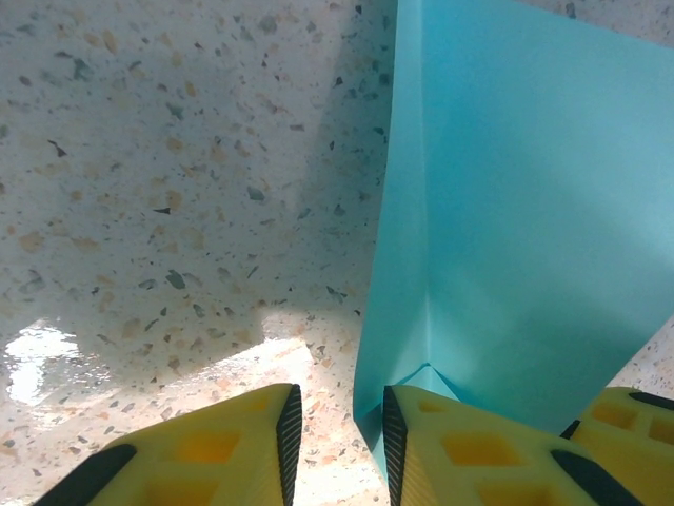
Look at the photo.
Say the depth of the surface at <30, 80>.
Approximately 7.2cm.
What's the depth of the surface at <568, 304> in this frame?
Approximately 10.7cm.
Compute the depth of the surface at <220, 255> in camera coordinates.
Approximately 9.5cm.
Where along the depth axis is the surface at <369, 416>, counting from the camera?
Approximately 9.9cm.
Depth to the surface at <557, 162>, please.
Approximately 9.8cm.
